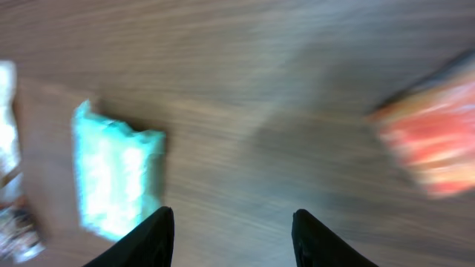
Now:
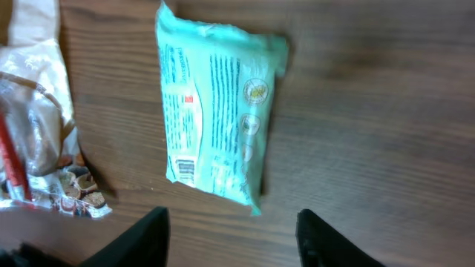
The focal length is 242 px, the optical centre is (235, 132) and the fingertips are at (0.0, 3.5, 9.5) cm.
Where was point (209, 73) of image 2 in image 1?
[106, 155]
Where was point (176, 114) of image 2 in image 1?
[85, 179]
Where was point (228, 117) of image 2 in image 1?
[121, 183]
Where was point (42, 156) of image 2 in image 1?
out of view
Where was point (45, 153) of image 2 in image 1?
out of view
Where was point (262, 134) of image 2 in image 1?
[150, 195]
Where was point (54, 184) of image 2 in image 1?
out of view
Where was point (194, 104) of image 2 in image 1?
[98, 173]
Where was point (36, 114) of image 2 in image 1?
out of view
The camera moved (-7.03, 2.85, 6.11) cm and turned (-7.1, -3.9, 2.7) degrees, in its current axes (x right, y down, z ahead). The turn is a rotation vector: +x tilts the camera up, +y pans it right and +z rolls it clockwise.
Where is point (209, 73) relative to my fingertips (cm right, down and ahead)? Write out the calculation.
Same point in image 1: (106, 155)
Lens distortion: small
Corrected for the turn = (106, 155) rotated by (7.1, 3.9, -2.7) degrees = (128, 130)
Parallax in x = 128 - 209 = -81 px
Pixels from centre = 128 - 235 = -107 px
Depth = (focal length * move right - pixels from centre * move ahead) / parallax = (242 * (-7.03) - (-107) * 6.11) / (-81) = (-1701.26 - (-653.77)) / (-81) = -1047.49 / (-81) = 12.9 cm
Right of the camera = (x - centre x) * depth / focal length = (209 - 235) * 12.9 / 242 = -1.4 cm
Down from the camera = (y - centre y) * depth / focal length = (73 - 132) * 12.9 / 242 = -3.1 cm
Offset = (right, down, depth) - fingertips = (-1.4, -3.1, 12.9) - (0.0, 3.5, 9.5) = (-1.4, -6.6, 3.4) cm
Between the fingers? no
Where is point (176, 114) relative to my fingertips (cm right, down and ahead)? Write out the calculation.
Same point in image 1: (85, 179)
Lens distortion: small
Corrected for the turn = (85, 179) rotated by (7.1, 3.9, -2.7) degrees = (111, 153)
Parallax in x = 111 - 176 = -65 px
Pixels from centre = 111 - 235 = -124 px
Depth = (focal length * move right - pixels from centre * move ahead) / parallax = (242 * (-7.03) - (-124) * 6.11) / (-65) = (-1701.26 - (-757.64)) / (-65) = -943.62 / (-65) = 14.5 cm
Right of the camera = (x - centre x) * depth / focal length = (176 - 235) * 14.5 / 242 = -3.5 cm
Down from the camera = (y - centre y) * depth / focal length = (114 - 132) * 14.5 / 242 = -1.1 cm
Offset = (right, down, depth) - fingertips = (-3.5, -1.1, 14.5) - (0.0, 3.5, 9.5) = (-3.5, -4.6, 5.0) cm
Between the fingers? no
